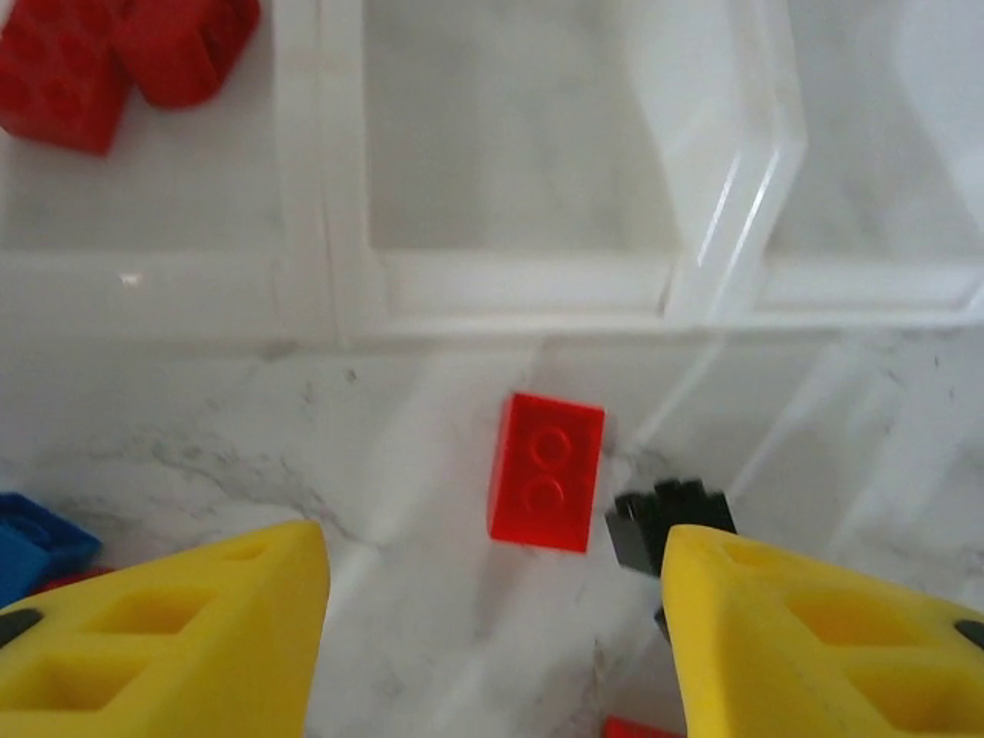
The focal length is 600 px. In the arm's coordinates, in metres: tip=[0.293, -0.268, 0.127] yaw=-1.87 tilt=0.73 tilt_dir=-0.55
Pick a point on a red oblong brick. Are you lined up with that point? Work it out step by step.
Red oblong brick: pixel (546, 469)
Where the gripper would land, going straight down: (423, 513)
Gap right in the image ≈ 0.037 m
Gap up in the image ≈ 0.015 m
Image right, in the arm's axes = (cos(yaw), sin(yaw)) = (cos(-1.87), sin(-1.87)) = (-0.295, -0.956)
Image up, in the arm's axes = (-sin(yaw), cos(yaw)) = (0.956, -0.295)
Move = gap right × image right + gap up × image up = 0.037 × (-0.295, -0.956) + 0.015 × (0.956, -0.295) = (0.003, -0.040) m
Goal = tip + move = (0.293, -0.268) + (0.003, -0.040) = (0.296, -0.308) m
Distance to move = √(0.003² + (-0.040)²) = 0.040 m
Lined up (within 0.02 m)? 0.040 ≥ 0.02, so no
